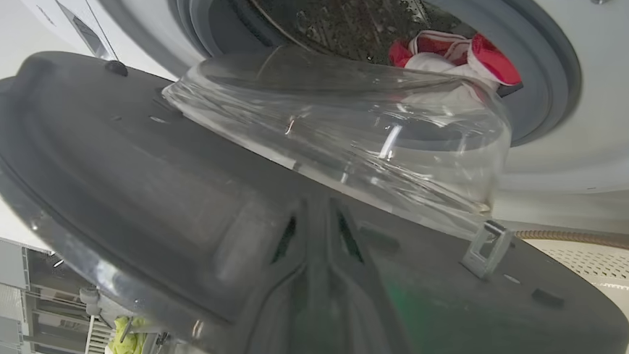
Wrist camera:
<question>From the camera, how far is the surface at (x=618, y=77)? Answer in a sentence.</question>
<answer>It's roughly 18.9 cm from the lens.</answer>
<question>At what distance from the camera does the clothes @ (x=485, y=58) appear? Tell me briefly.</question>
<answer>30.5 cm.</answer>
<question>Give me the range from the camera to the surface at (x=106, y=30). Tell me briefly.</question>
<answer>Maybe 33.9 cm.</answer>
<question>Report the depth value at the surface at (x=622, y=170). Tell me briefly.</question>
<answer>Roughly 28.8 cm from the viewpoint.</answer>
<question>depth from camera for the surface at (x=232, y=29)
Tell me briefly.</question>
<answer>Somewhere near 33.3 cm.</answer>
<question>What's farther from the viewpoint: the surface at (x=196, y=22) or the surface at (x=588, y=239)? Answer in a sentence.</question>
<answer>It would be the surface at (x=588, y=239).</answer>
